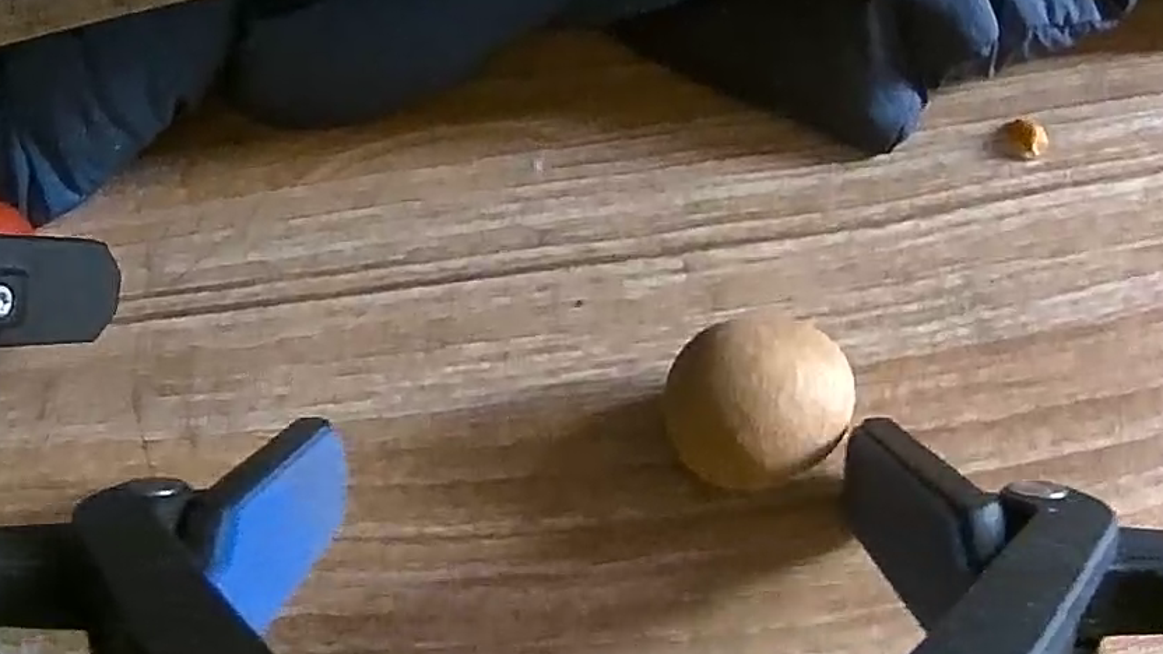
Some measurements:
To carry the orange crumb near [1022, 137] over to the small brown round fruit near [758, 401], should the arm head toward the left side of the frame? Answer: Yes.
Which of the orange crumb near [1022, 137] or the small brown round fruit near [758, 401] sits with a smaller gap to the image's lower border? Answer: The small brown round fruit.
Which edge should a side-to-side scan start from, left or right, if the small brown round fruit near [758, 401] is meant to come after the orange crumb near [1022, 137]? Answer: Right.
